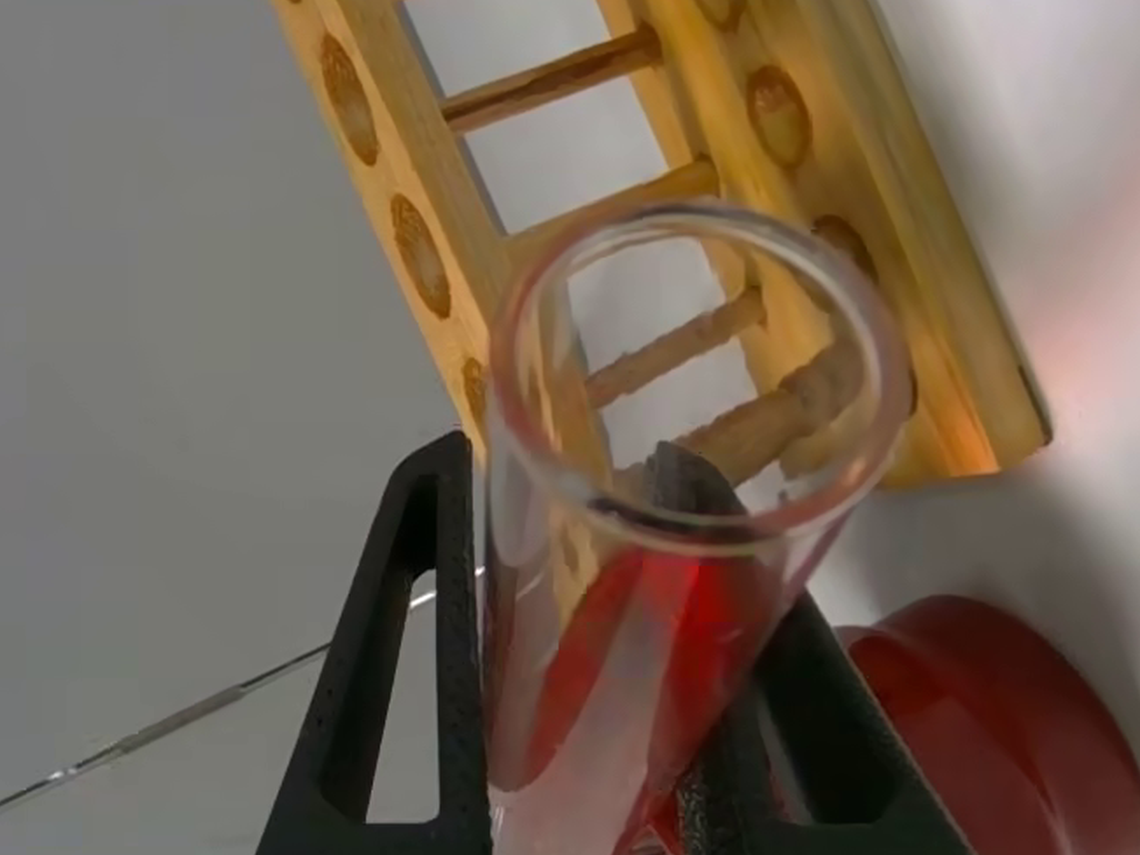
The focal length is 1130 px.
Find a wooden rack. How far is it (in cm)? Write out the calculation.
Position in the image: (750, 53)
Edges: (398, 274), (893, 60)
Apparent span = sqrt((893 - 398)^2 + (274 - 60)^2) = 539 px
True span: about 9.3 cm
Distance from the camera = focal length * true span / apparent span = 1130 * 9.3 / 539 = 19.5 cm
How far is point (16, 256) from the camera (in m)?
0.376
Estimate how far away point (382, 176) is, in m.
0.189
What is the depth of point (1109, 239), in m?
0.169
